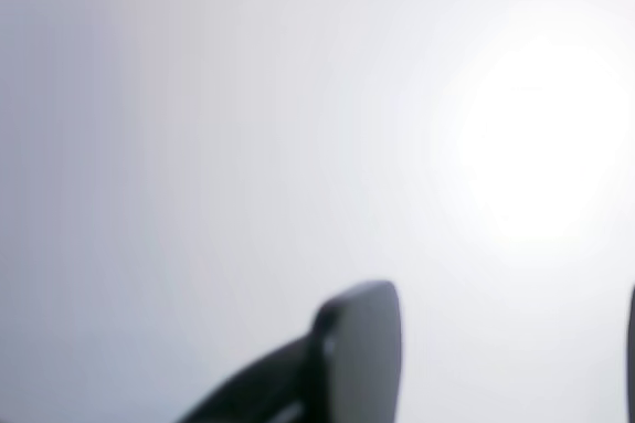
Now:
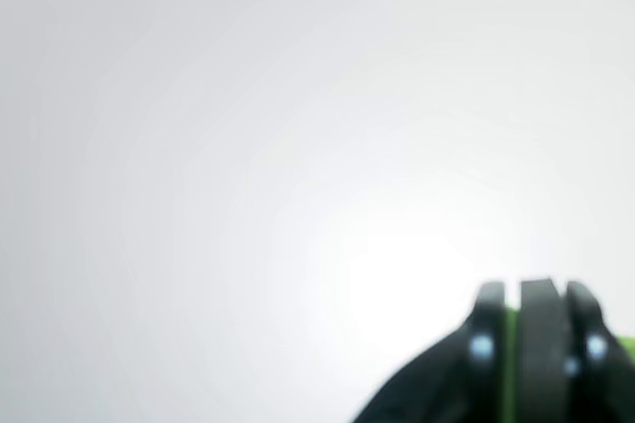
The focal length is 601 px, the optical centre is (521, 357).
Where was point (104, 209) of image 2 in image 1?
out of view
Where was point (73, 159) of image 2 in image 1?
out of view
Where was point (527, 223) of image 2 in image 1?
out of view
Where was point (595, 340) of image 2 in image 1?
on the gripper
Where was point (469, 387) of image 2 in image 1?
on the gripper
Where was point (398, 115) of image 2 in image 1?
out of view
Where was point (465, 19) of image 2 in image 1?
out of view
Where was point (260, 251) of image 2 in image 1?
out of view
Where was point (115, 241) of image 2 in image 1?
out of view
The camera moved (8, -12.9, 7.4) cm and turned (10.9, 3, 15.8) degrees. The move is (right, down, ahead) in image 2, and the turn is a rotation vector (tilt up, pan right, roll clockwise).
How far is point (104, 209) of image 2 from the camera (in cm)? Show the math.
Match in image 1: out of view, so can't triangulate
Estimated depth ≈ 18.7 cm
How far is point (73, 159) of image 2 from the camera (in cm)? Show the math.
Match in image 1: out of view, so can't triangulate
Estimated depth ≈ 19.2 cm
